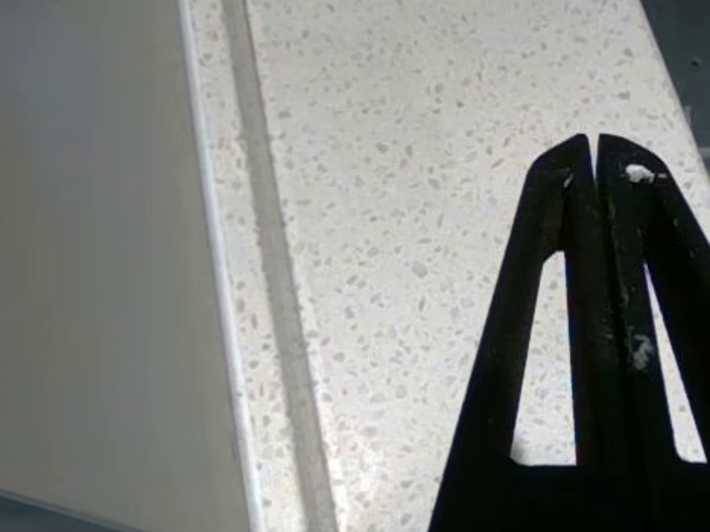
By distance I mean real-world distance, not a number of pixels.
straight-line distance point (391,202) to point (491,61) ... 70 mm.
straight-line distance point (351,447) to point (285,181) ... 104 mm.
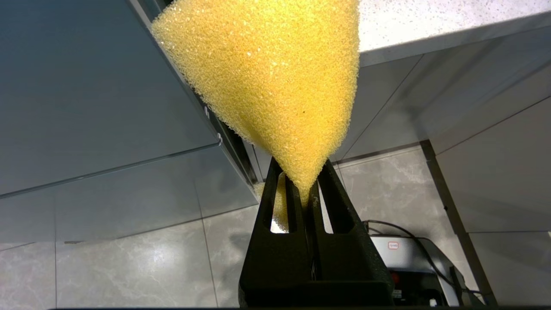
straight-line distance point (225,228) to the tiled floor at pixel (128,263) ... 388 mm.
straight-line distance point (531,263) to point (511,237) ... 77 mm.
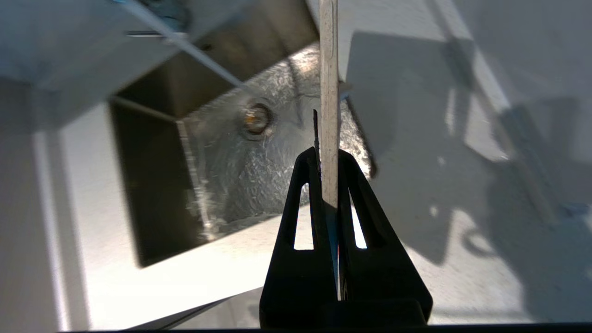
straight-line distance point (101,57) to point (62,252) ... 445 mm.
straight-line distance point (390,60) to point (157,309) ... 581 mm.
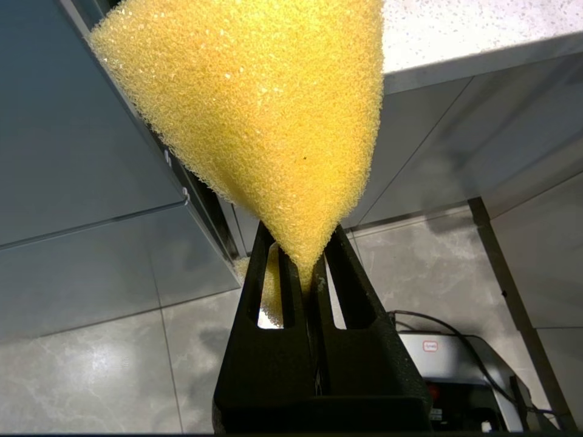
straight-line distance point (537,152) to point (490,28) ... 463 mm.
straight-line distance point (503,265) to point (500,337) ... 191 mm.
